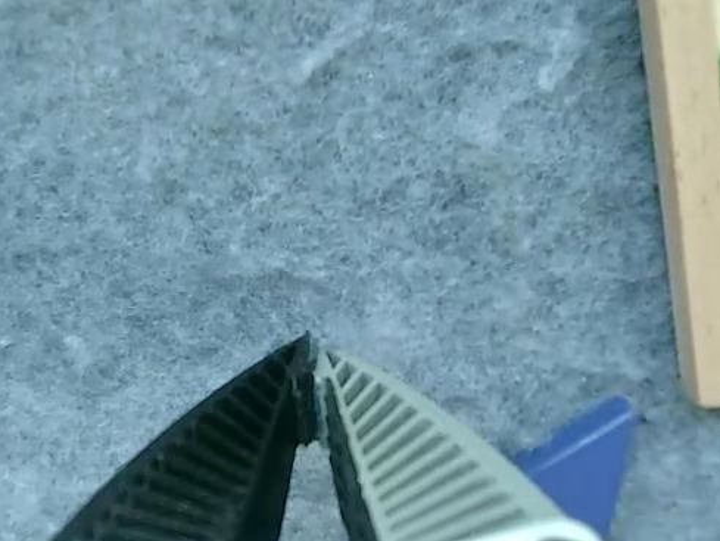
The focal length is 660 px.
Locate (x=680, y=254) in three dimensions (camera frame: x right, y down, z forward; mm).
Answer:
(60, -3, 125)

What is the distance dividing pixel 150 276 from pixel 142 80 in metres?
0.040

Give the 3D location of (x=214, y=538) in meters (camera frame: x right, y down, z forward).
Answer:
(-0.017, 0.031, 0.078)

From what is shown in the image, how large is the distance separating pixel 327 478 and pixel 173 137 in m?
0.081

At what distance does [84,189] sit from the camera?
5.46 inches

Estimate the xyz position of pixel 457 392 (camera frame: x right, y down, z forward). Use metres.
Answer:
(0.021, 0.026, 0.143)

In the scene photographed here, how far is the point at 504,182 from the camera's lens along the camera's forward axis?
132 millimetres

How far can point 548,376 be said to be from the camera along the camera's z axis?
141 mm

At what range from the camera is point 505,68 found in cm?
12.7

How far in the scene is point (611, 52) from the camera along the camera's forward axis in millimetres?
125

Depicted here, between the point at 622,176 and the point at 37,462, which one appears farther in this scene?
the point at 37,462

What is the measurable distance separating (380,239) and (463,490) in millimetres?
64

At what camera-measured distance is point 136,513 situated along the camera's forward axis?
81mm

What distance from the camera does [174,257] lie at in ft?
0.462

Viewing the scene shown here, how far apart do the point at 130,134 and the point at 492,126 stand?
2.87 inches

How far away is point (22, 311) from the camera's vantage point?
14.6cm

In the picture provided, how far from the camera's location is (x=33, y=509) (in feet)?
0.519

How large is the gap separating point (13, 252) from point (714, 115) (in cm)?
14.1
